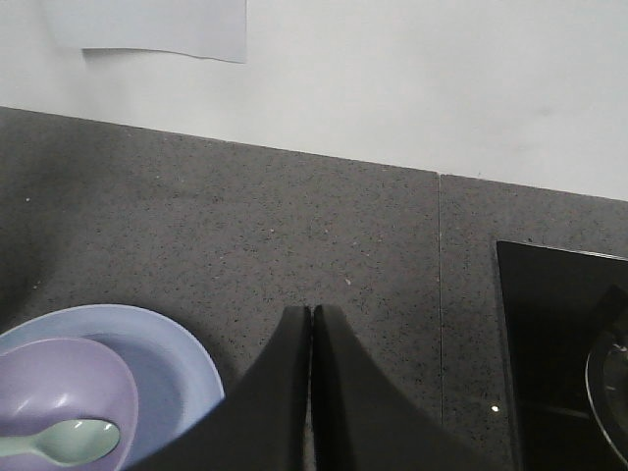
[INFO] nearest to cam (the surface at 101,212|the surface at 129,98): the surface at 101,212
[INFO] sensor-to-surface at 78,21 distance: 512 millimeters
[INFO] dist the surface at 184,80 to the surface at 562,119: 421 millimeters
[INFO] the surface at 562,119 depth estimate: 521 millimeters
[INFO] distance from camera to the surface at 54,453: 331 millimeters
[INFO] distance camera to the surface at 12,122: 619 millimeters
